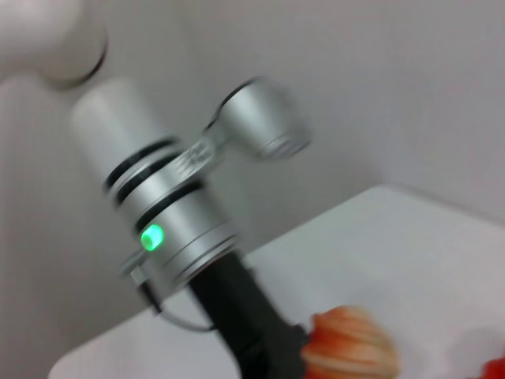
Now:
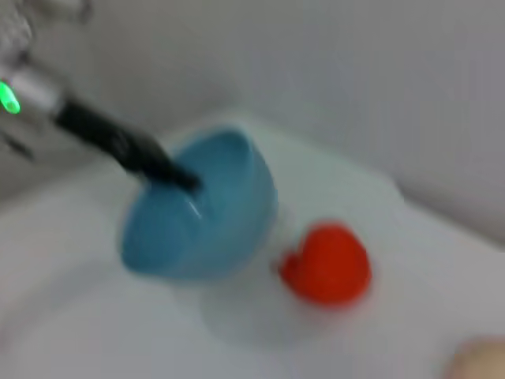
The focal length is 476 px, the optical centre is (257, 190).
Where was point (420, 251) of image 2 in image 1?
out of view
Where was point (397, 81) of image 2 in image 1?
out of view
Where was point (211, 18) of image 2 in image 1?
[354, 107]
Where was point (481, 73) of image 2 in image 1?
out of view
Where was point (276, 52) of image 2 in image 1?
[434, 132]
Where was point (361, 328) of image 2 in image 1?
out of view
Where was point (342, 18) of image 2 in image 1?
out of view
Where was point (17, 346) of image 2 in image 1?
out of view
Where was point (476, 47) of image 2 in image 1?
out of view
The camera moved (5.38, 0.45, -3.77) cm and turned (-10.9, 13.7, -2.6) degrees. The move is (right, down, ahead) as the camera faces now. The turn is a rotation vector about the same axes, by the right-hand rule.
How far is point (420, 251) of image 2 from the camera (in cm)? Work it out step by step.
In image 1: out of view, so can't triangulate
Estimated depth ≈ 45.5 cm
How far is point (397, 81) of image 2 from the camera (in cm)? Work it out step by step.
In image 1: out of view, so can't triangulate
Estimated depth ≈ 48.6 cm
